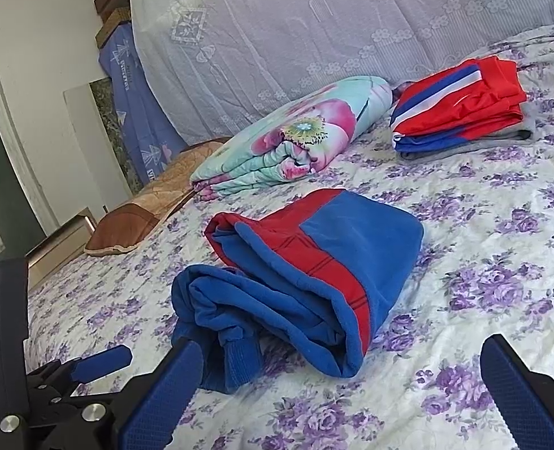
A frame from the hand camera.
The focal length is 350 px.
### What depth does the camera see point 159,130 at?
61.9 in

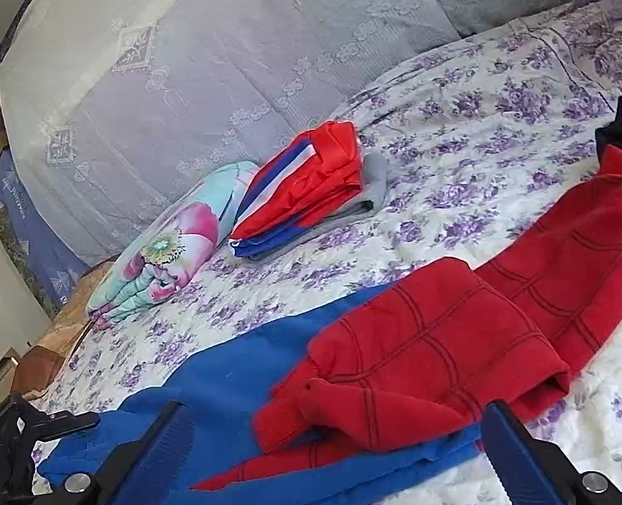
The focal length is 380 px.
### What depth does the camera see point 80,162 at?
42.4 in

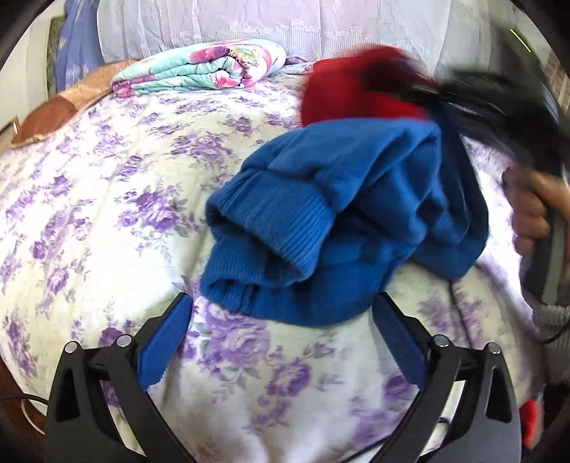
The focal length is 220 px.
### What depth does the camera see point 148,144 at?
7.9 in

